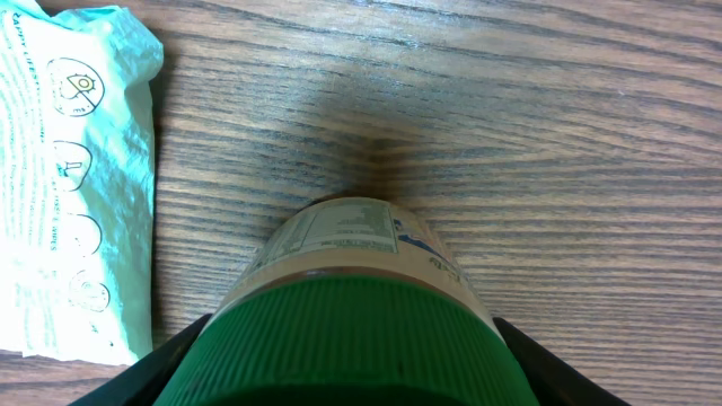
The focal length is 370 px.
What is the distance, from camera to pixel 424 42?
108mm

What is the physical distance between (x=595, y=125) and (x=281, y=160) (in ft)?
0.324

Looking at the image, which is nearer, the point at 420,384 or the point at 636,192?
the point at 420,384

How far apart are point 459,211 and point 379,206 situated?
0.030m

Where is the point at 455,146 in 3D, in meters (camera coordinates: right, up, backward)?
(0.031, 0.017, -0.115)

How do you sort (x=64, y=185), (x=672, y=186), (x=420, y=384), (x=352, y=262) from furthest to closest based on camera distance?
1. (x=672, y=186)
2. (x=64, y=185)
3. (x=352, y=262)
4. (x=420, y=384)

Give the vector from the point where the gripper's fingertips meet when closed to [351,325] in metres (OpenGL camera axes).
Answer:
(-0.001, 0.016, 0.039)

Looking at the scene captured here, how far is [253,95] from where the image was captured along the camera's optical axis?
0.113 meters

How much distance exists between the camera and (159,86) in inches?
4.42

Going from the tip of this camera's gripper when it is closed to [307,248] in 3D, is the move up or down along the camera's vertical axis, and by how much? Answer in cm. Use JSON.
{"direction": "up", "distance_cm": 2.5}

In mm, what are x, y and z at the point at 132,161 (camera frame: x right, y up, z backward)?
(-65, 11, -105)

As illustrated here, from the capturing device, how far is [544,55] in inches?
4.28

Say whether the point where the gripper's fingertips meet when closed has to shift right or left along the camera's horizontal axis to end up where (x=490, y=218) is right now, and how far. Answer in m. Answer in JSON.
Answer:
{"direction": "right", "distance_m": 0.044}

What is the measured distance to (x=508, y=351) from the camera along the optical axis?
66mm

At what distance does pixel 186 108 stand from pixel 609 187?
137mm

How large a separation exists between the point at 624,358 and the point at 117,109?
0.181 m

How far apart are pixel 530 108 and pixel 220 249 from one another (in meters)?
0.110

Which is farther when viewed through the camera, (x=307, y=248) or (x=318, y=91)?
(x=318, y=91)

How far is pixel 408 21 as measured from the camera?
0.351 ft

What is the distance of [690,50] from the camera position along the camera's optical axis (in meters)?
0.108

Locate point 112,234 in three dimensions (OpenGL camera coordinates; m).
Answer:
(-0.069, -0.009, -0.103)

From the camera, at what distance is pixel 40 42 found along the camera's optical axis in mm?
80

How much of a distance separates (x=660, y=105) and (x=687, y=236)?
0.149 ft

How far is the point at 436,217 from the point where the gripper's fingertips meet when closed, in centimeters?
4.7

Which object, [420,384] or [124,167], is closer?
[420,384]

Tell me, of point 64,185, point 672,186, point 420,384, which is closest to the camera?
point 420,384

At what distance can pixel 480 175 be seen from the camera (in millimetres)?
117
